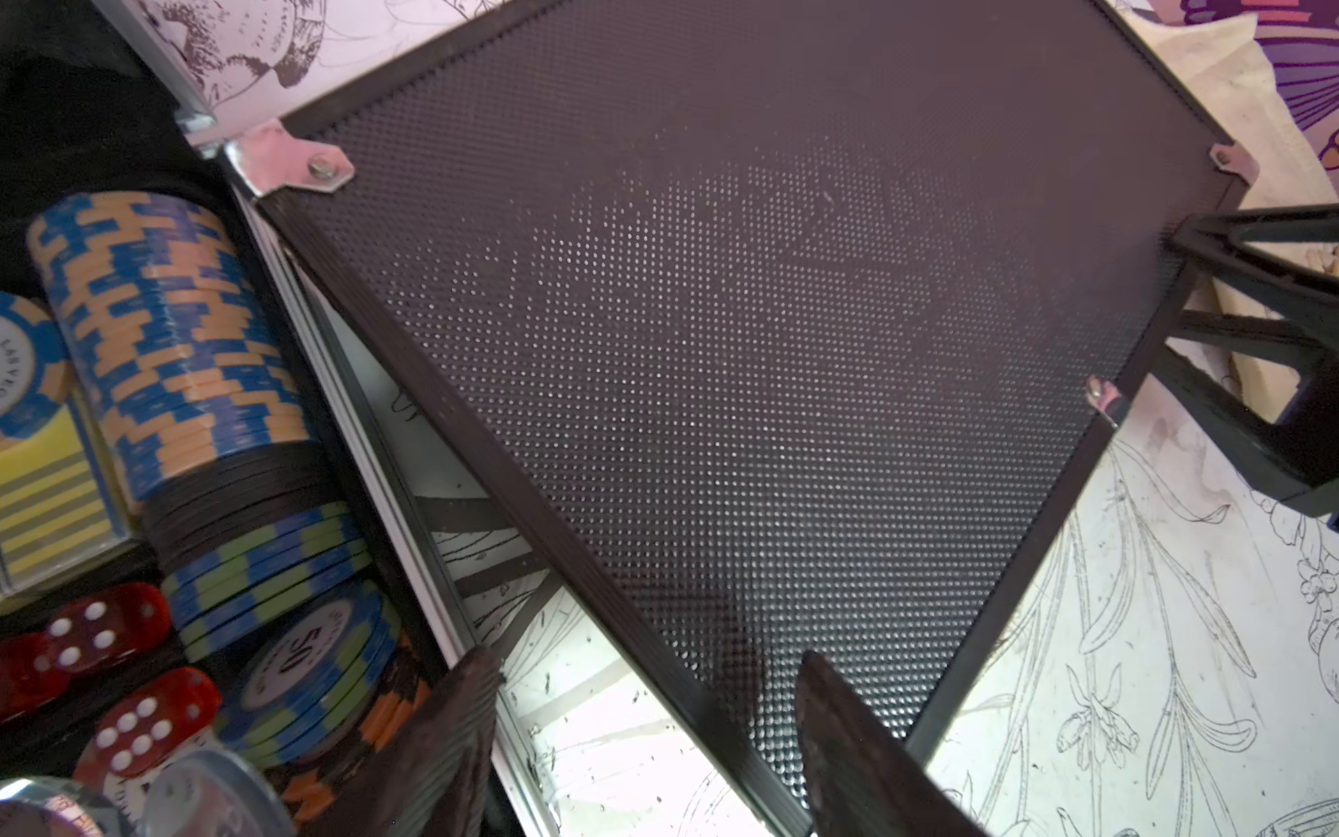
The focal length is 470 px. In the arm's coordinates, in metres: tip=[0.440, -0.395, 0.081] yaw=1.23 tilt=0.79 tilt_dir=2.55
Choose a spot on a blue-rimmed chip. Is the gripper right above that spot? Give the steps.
Blue-rimmed chip: at (295, 669)
Going straight down, the gripper lands at: (647, 675)
Gap right in the picture ≈ -0.075 m
Gap up in the picture ≈ 0.000 m
Picture right, in the arm's axes = (cos(yaw), sin(yaw)) = (cos(1.23), sin(1.23)) = (0.334, 0.942)
Picture up, in the arm's axes = (-sin(yaw), cos(yaw)) = (-0.942, 0.334)
Move = gap right * picture right + gap up * picture up = -0.075 * (0.334, 0.942) + 0.000 * (-0.942, 0.334) = (-0.025, -0.071) m
Goal = tip + move = (0.440, -0.395) + (-0.025, -0.071) = (0.415, -0.466) m
Length of the move = sqrt((-0.025)^2 + (-0.071)^2) = 0.075 m
Lined up (within 0.02 m)? 0.075 >= 0.02, so no
